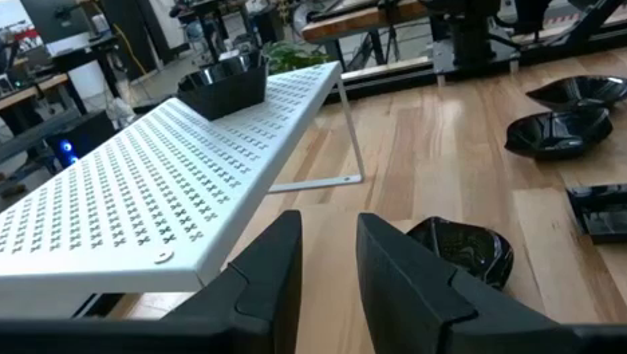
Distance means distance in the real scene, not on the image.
the spot at column 564, row 209 ↔ the spot at column 624, row 19 distance: 49.4 cm.
depth to the spot at column 564, row 209: 35.5 cm.
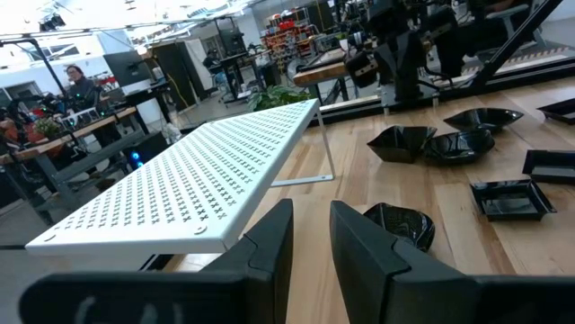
the spot at column 212, row 138 ↔ the spot at column 153, row 14 distance: 483.4 cm.
depth to the spot at column 172, row 178: 32.9 cm.
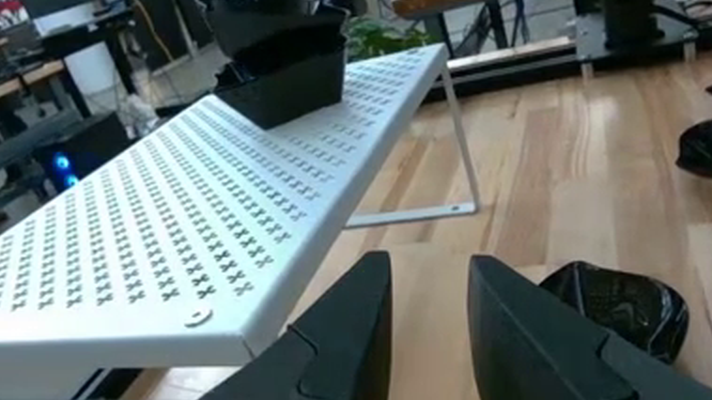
the spot at column 543, row 130 ↔ the spot at column 639, row 47 distance: 18.6 cm.
depth to the spot at column 543, row 130: 56.7 cm.
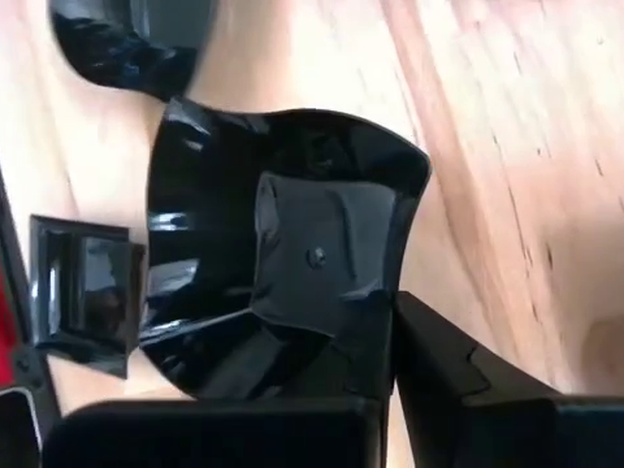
the spot at column 99, row 168 ↔ the spot at column 547, row 276 distance: 19.2 cm.
depth to the spot at column 495, row 326: 12.4 cm.
